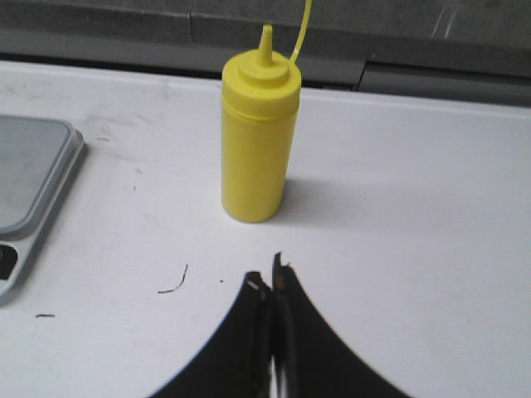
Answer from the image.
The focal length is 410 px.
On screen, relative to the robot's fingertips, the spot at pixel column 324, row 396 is lower.
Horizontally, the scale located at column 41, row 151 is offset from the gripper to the left.
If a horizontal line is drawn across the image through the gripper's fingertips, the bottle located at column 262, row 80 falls above it.
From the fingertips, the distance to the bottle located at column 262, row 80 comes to 20.5cm.
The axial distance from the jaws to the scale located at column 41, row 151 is 29.1cm.
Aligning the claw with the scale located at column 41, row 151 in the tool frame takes 22.2cm left and 3.6cm down.
